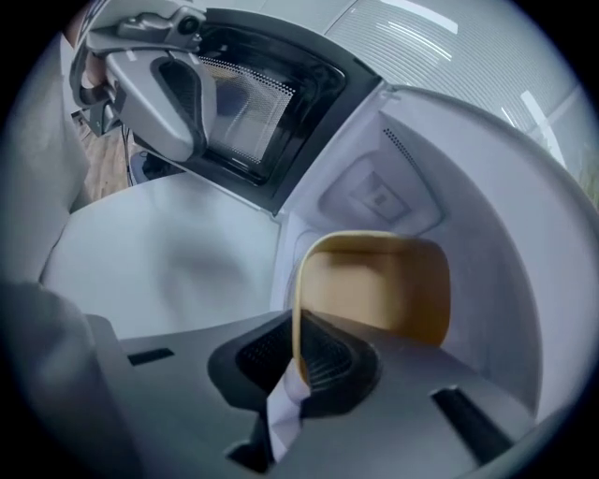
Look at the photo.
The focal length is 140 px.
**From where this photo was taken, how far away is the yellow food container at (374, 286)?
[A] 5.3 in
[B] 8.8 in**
A

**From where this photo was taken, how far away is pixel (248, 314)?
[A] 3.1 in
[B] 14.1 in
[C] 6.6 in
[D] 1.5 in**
C

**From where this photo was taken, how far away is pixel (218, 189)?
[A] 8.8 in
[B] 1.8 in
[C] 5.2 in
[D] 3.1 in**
A

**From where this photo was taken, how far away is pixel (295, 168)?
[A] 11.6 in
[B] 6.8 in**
B

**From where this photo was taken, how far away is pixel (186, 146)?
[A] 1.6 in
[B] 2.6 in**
B

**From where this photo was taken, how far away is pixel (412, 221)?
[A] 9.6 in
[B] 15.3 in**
A

